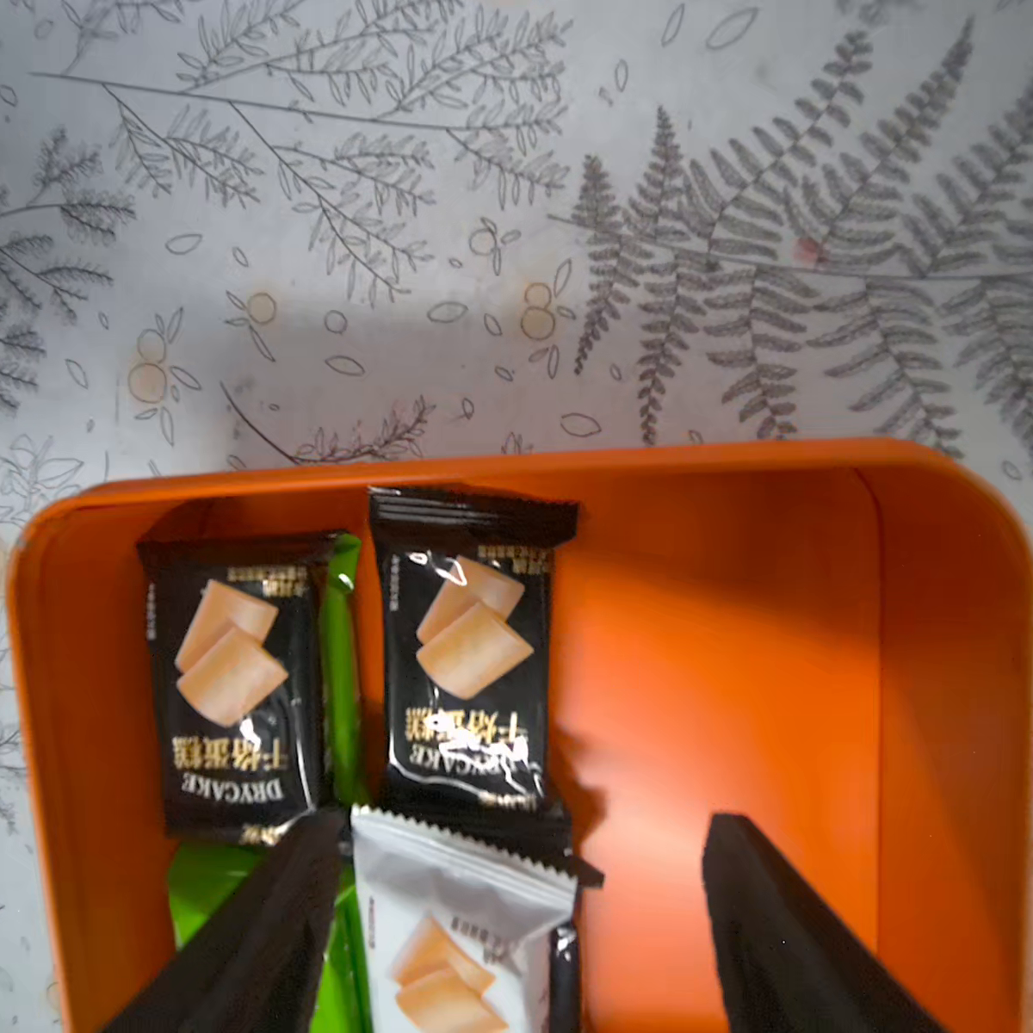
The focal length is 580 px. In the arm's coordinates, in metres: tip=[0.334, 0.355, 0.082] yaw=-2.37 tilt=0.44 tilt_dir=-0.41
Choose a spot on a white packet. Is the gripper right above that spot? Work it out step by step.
White packet: at (463, 930)
Spot straight below the gripper: (563, 705)
Error right in the picture ≈ -0.019 m
Error up in the picture ≈ -0.038 m
Picture right, in the arm's axes = (cos(yaw), sin(yaw)) = (cos(-2.37), sin(-2.37)) = (-0.717, -0.697)
Picture up, in the arm's axes = (-sin(yaw), cos(yaw)) = (0.697, -0.717)
Move = error right × picture right + error up × picture up = -0.019 × (-0.717, -0.697) + (-0.038) × (0.697, -0.717) = (-0.013, 0.040) m
Goal = tip + move = (0.334, 0.355) + (-0.013, 0.040) = (0.321, 0.395) m
Length of the move = √((-0.013)² + 0.040²) = 0.042 m
Lined up (within 0.02 m)? 0.042 ≥ 0.02, so no
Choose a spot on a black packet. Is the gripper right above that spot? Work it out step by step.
Black packet: at (466, 652)
Spot straight below the gripper: (563, 705)
Error right in the picture ≈ -0.023 m
Error up in the picture ≈ 0.017 m
Picture right, in the arm's axes = (cos(yaw), sin(yaw)) = (cos(-2.37), sin(-2.37)) = (-0.717, -0.697)
Picture up, in the arm's axes = (-sin(yaw), cos(yaw)) = (0.697, -0.717)
Move = error right × picture right + error up × picture up = -0.023 × (-0.717, -0.697) + 0.017 × (0.697, -0.717) = (0.028, 0.004) m
Goal = tip + move = (0.334, 0.355) + (0.028, 0.004) = (0.362, 0.359) m
Length of the move = √(0.028² + 0.004²) = 0.028 m
Lined up (within 0.02 m)? 0.028 ≥ 0.02, so no
